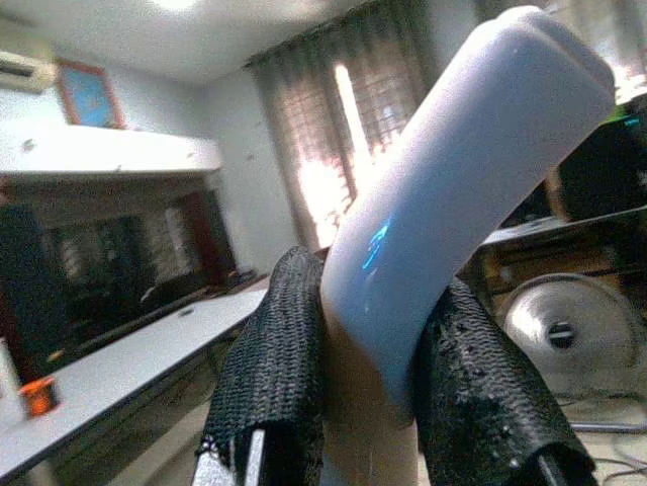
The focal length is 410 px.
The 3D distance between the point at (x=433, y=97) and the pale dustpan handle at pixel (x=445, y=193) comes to 1.8 cm.
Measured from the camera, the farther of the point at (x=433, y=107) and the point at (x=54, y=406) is the point at (x=54, y=406).
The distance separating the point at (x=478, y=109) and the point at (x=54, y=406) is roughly 125.8 cm.
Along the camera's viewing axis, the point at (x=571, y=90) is 6.4 cm out.
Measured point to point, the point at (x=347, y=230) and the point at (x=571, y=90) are 4.3 cm apart.
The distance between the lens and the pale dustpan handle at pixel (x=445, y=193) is 6.7 cm.
